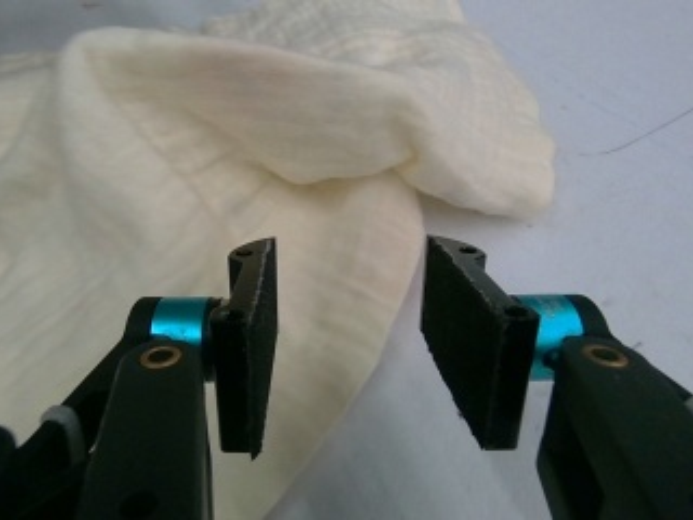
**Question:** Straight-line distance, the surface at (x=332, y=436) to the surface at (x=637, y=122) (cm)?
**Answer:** About 17.3 cm

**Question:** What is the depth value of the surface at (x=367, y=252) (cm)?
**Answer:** About 14.9 cm

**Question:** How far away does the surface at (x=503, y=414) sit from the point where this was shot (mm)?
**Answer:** About 76 mm

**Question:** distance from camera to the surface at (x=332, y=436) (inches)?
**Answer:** About 5.1 in

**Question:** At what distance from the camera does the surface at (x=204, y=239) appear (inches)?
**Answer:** About 6.0 in

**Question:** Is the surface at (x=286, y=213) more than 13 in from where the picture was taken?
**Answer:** No

